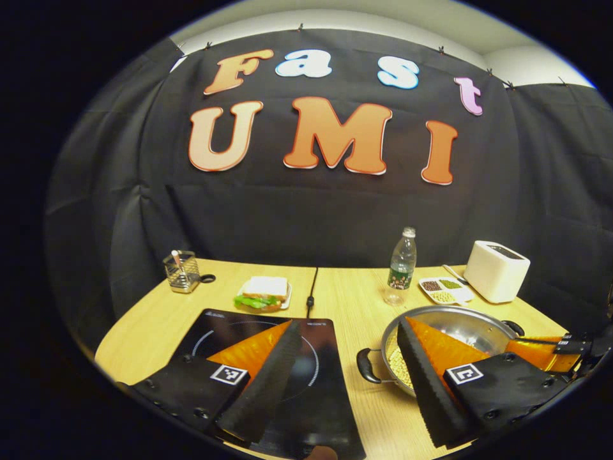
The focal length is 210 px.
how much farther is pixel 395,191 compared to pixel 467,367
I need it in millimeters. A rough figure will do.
646 mm
